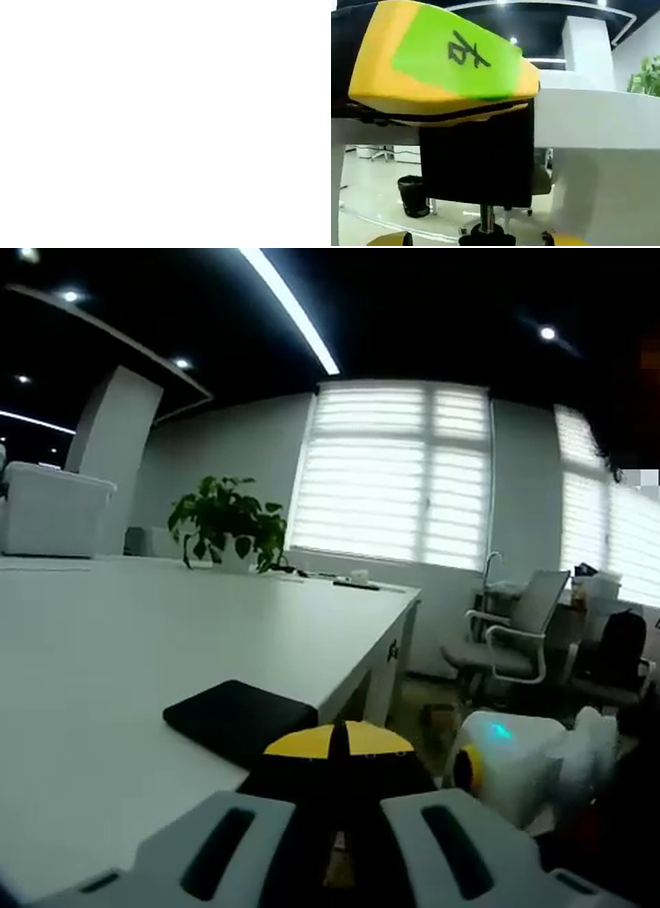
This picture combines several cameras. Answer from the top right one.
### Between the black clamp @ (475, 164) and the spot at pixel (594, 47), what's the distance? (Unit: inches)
My estimate is 132.2 in.

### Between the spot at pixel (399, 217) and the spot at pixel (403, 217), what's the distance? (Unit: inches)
My estimate is 1.5 in.

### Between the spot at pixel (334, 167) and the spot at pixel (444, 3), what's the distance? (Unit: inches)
My estimate is 128.7 in.

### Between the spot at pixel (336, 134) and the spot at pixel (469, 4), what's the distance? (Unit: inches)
My estimate is 129.1 in.

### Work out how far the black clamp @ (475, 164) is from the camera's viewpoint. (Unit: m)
The depth is 0.071 m.

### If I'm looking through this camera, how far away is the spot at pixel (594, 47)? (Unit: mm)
Roughly 2651 mm from the viewpoint.

